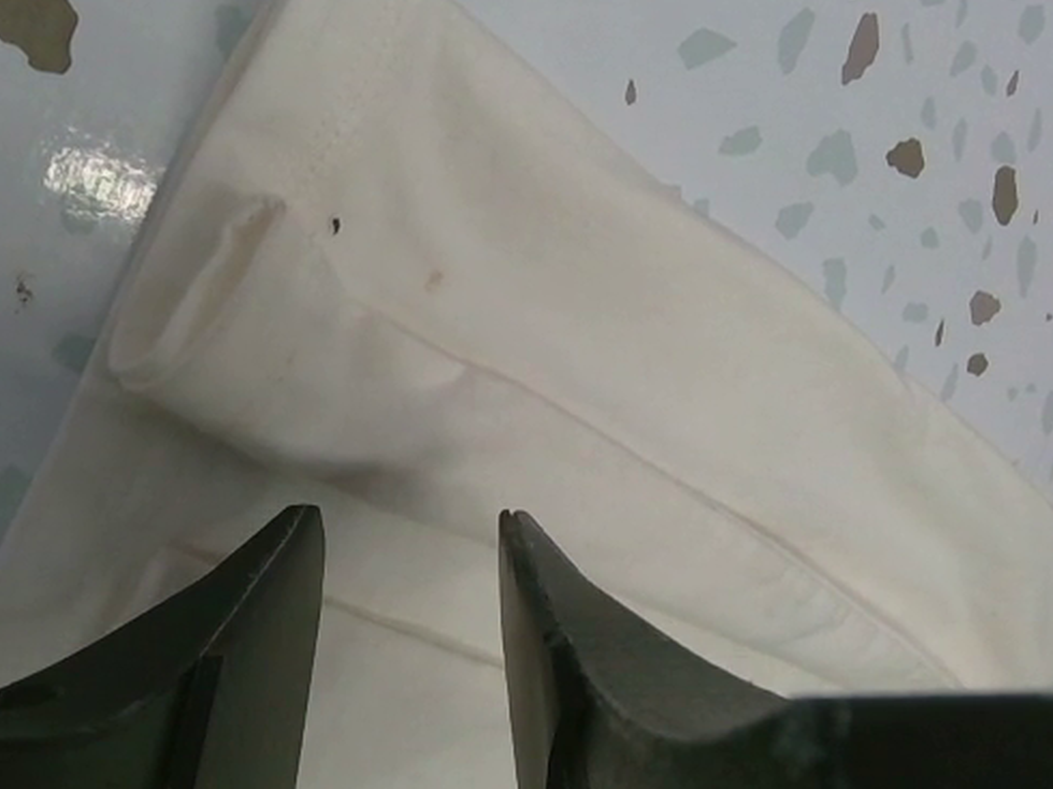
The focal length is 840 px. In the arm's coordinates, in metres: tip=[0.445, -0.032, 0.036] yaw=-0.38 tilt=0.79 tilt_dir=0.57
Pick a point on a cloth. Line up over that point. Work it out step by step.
Cloth: pixel (413, 310)
Where the gripper would land: (358, 490)
Error right in the image ≈ 0.013 m
Error up in the image ≈ 0.034 m
Image right, in the arm's axes = (cos(yaw), sin(yaw)) = (cos(-0.38), sin(-0.38)) = (0.929, -0.371)
Image up, in the arm's axes = (-sin(yaw), cos(yaw)) = (0.371, 0.929)
Move = error right * image right + error up * image up = 0.013 * (0.929, -0.371) + 0.034 * (0.371, 0.929) = (0.025, 0.027) m
Goal = tip + move = (0.445, -0.032) + (0.025, 0.027) = (0.470, -0.005) m
Length of the move = sqrt(0.025^2 + 0.027^2) = 0.037 m
Lined up before moving (within 0.02 m)? 0.037 >= 0.02, so no
